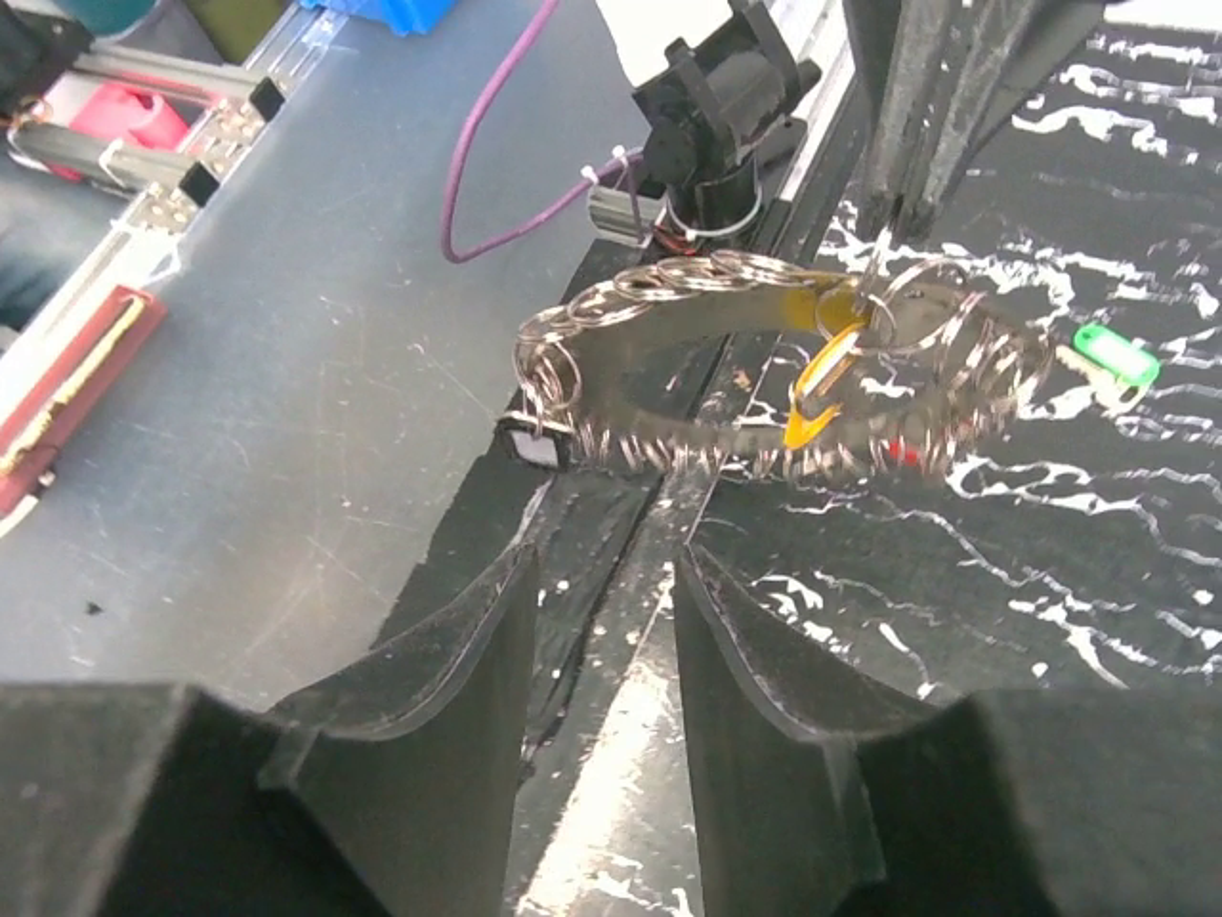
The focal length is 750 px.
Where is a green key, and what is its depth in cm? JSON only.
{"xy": [1096, 342], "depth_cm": 44.2}
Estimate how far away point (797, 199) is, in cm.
53.9
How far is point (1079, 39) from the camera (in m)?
0.155
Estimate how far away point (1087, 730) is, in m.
0.032
